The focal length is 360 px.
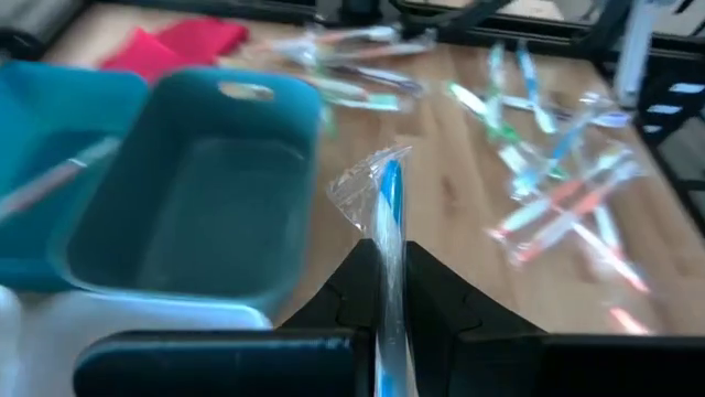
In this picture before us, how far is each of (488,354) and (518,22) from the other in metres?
0.66

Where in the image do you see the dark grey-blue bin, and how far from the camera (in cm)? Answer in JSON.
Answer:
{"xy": [181, 225], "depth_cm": 31.8}

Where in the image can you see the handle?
[384, 259]

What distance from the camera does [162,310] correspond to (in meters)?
0.21

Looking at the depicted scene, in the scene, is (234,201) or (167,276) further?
(234,201)

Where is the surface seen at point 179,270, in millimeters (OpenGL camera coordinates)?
(-147, -58, -296)

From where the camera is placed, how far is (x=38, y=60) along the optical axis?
401mm

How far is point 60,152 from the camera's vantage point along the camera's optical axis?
358 mm

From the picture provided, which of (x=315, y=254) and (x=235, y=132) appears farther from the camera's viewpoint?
(x=235, y=132)

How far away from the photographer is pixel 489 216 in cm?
36.9

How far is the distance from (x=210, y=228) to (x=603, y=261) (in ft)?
1.26

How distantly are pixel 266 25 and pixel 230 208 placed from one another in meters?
0.34

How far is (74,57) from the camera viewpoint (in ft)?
1.34

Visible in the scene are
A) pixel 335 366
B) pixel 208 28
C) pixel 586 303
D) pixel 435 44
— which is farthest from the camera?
pixel 435 44

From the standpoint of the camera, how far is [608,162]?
41.7 centimetres

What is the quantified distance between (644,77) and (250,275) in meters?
0.73

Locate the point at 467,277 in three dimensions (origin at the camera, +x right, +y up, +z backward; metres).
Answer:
(0.103, -0.070, -0.326)

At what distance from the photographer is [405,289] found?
0.09 metres

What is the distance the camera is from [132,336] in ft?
0.12
